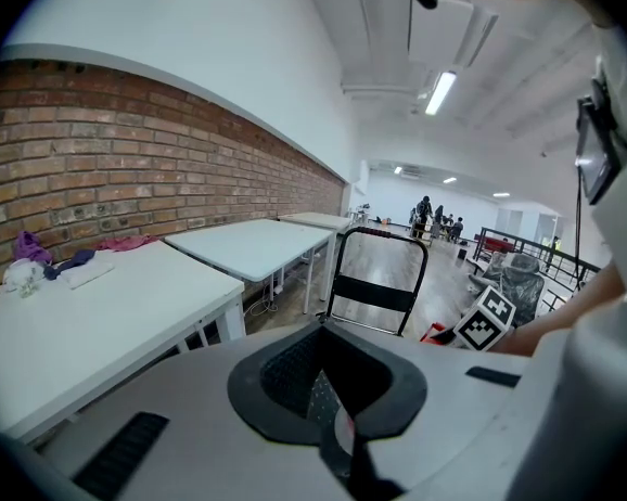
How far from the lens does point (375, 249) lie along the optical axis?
3502 mm

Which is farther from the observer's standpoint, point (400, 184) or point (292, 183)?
point (400, 184)

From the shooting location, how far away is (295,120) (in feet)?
3.67

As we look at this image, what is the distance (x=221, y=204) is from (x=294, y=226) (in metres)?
0.51

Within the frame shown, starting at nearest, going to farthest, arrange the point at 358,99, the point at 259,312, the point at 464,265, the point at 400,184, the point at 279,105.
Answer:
the point at 279,105
the point at 259,312
the point at 358,99
the point at 464,265
the point at 400,184

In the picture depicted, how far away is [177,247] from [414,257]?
3889 millimetres

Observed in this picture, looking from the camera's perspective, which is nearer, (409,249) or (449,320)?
(449,320)

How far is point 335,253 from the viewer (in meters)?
3.02

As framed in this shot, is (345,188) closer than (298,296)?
No

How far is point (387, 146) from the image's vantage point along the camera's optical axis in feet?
10.55

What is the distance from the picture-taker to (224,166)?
0.82 meters

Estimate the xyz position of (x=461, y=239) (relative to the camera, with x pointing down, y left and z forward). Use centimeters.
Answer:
(-33.8, -492.6, 431.9)

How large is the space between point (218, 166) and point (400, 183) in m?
5.46

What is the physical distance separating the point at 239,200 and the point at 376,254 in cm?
285.1

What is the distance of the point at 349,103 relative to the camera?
7.616 feet

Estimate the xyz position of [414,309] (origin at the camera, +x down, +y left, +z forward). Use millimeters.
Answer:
(636, -1070, 1521)

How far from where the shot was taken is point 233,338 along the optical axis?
0.39 metres

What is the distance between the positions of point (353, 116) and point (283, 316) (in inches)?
146.56

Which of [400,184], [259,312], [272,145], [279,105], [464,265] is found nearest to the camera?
[279,105]

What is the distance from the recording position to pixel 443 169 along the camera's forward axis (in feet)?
9.38

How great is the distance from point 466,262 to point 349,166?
380.4cm

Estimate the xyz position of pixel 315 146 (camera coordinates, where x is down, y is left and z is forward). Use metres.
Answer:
(-1.111, -0.015, 1.567)

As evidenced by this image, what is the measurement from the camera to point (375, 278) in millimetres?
2172
